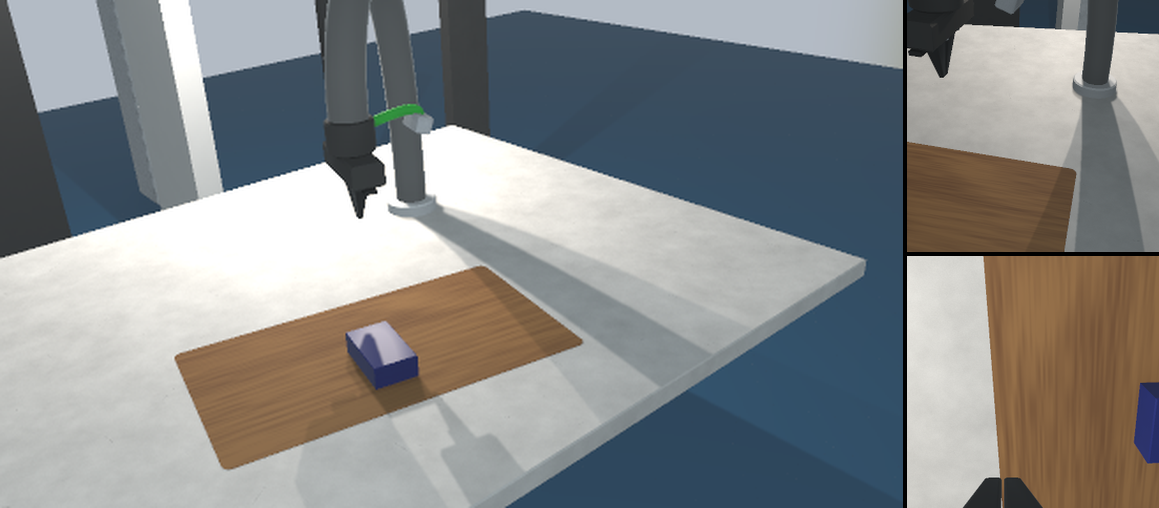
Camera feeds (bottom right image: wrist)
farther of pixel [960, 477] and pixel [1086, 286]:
pixel [960, 477]
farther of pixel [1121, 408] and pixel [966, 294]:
pixel [1121, 408]
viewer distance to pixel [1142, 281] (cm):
23.9
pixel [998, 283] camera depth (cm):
23.1
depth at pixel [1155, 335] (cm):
25.7
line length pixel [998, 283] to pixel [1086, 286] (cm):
6.7
